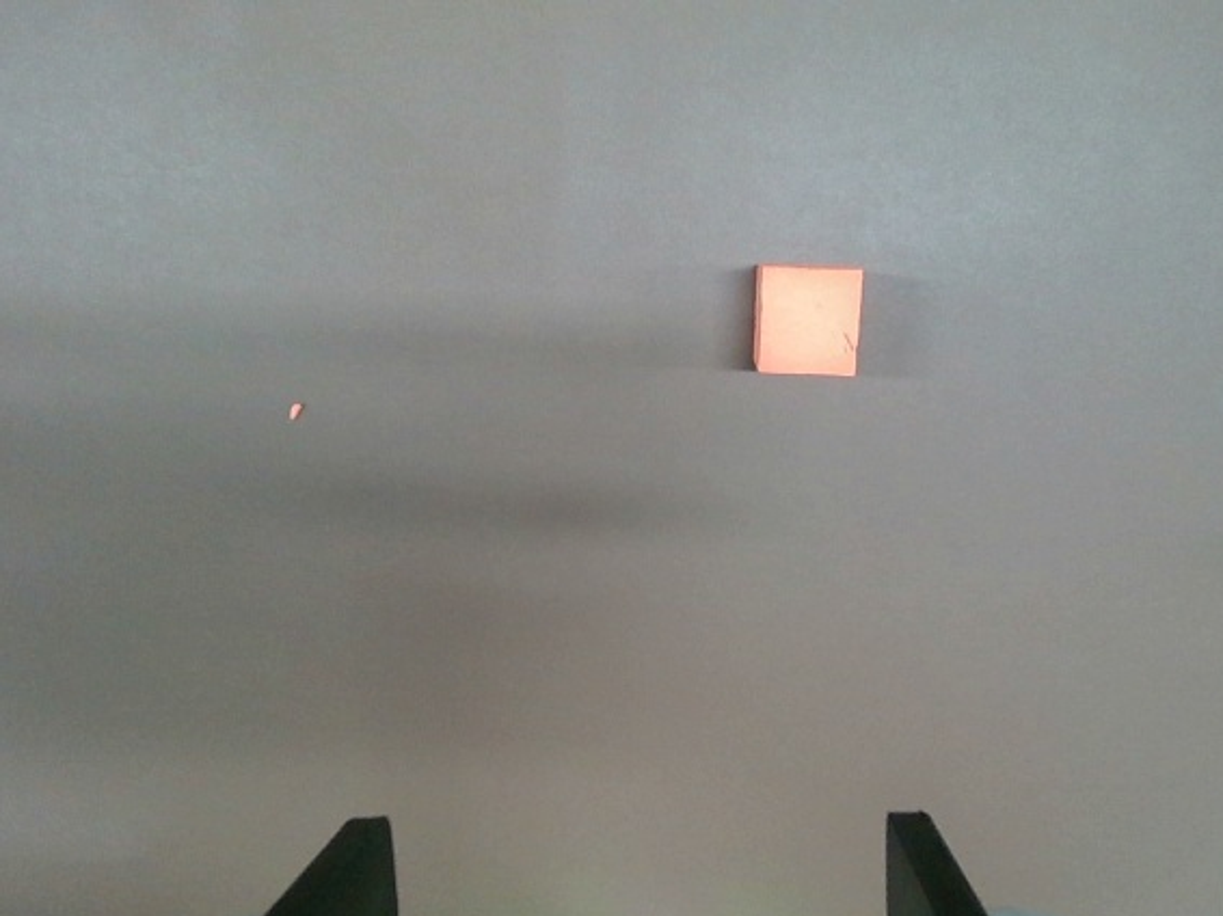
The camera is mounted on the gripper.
How about the orange block at x=807, y=322, does it exceed 90 mm across? Return a boolean.
False
Which is the far one, the orange block at x=807, y=322 or the tiny orange crumb at x=297, y=413?
tiny orange crumb
